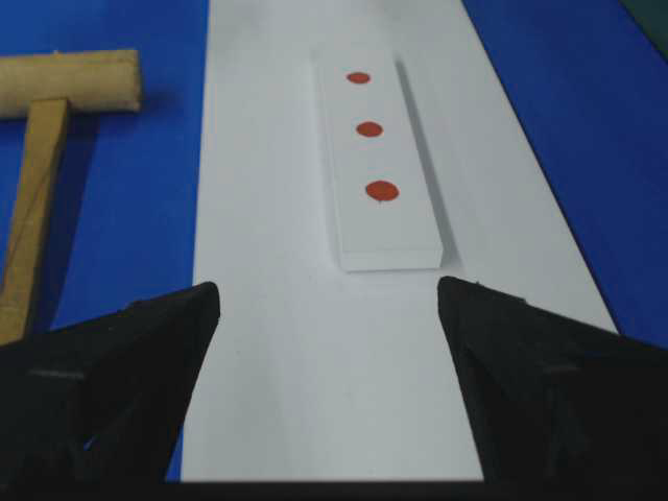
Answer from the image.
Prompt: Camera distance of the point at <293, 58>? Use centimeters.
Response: 53.4 centimeters

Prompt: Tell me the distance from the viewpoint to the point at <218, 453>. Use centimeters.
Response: 30.8 centimeters

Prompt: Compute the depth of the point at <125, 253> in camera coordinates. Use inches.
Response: 15.5 inches

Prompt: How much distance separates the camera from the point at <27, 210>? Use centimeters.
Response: 39.3 centimeters

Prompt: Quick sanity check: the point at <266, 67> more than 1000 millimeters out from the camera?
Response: no

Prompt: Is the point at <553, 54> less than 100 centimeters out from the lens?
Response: yes

